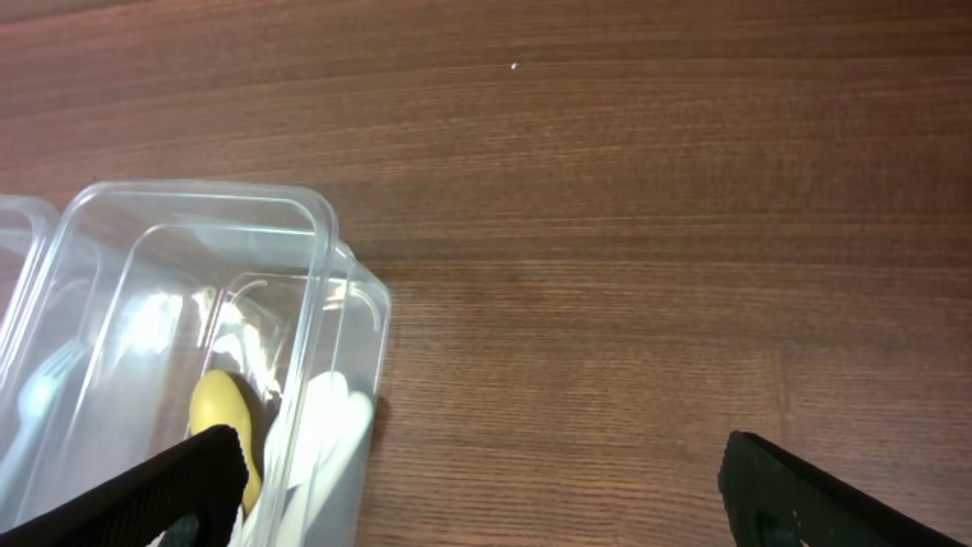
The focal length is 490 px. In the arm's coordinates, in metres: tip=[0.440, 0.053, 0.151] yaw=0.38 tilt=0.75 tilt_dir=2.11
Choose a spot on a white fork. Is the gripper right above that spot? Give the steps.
White fork: pixel (41, 386)
Going straight down, the gripper lands at: (531, 437)
Gap right in the image ≈ -0.202 m
Gap up in the image ≈ 0.020 m
Image right, in the arm's axes = (cos(yaw), sin(yaw)) = (cos(0.38), sin(0.38)) = (0.929, 0.371)
Image up, in the arm's axes = (-sin(yaw), cos(yaw)) = (-0.371, 0.929)
Move = gap right * image right + gap up * image up = -0.202 * (0.929, 0.371) + 0.020 * (-0.371, 0.929) = (-0.195, -0.056) m
Target = tip + move = (0.440, 0.053) + (-0.195, -0.056) = (0.245, -0.003) m
Length of the move = sqrt((-0.195)^2 + (-0.056)^2) = 0.203 m
Lined up (within 0.02 m)? 0.203 >= 0.02, so no
